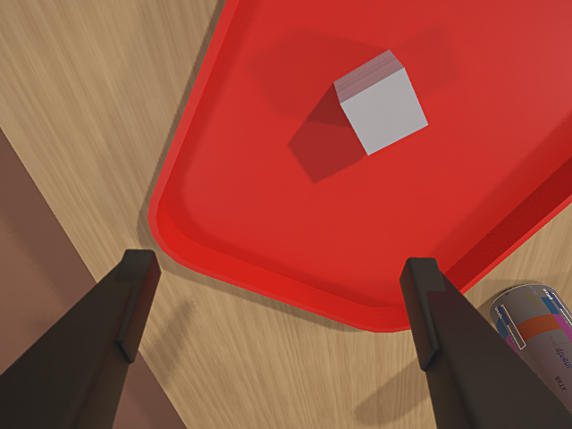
Operator: Is the camera more than 0.42m away from the can at (538, 332)? Return a boolean.
Robot: False
Operator: So how far away from us is the tray at (310, 178) in this picture (m)? Just the number.
Robot: 0.248
Operator: Tell me the distance between the tray at (310, 178) and the can at (538, 332). (Unit: m) Just the number.
Robot: 0.197
Operator: What distance separates the cube at (380, 102) from the camera (m)? Just the number.
Robot: 0.185
Operator: What is the depth value of the surface at (443, 222) (m)? Just the number.
Robot: 0.269
Operator: Work out whether the surface at (279, 368) or the surface at (183, 273) is the more distant one.
Robot: surface at (279, 368)
Operator: Please tell me the depth of the surface at (355, 9) as seen from the camera. (Unit: m) Just the number.
Robot: 0.190
Operator: I'd like the distance from the camera to the surface at (87, 279). (Unit: m) Just the number.
Robot: 1.376
